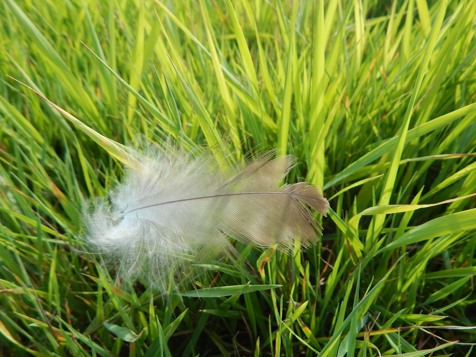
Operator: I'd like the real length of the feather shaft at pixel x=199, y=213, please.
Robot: 0.065 m
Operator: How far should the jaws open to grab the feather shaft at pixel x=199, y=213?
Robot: 0.029 m
